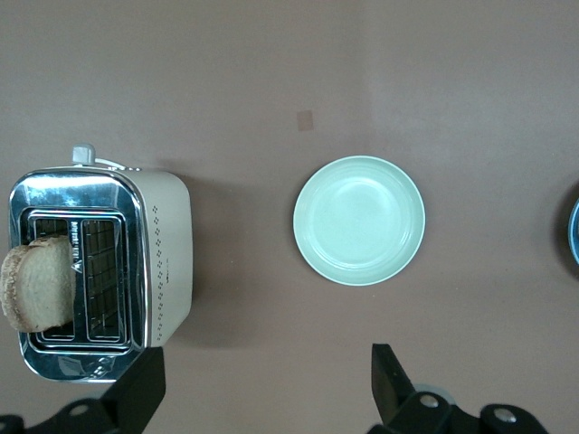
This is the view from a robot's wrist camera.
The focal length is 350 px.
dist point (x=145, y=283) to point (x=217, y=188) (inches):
8.2
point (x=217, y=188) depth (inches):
21.7
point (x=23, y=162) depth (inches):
21.7
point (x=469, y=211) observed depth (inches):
21.7
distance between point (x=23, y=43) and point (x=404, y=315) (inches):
28.7
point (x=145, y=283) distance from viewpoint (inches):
15.3
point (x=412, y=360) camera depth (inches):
22.9
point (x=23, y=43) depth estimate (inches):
20.8
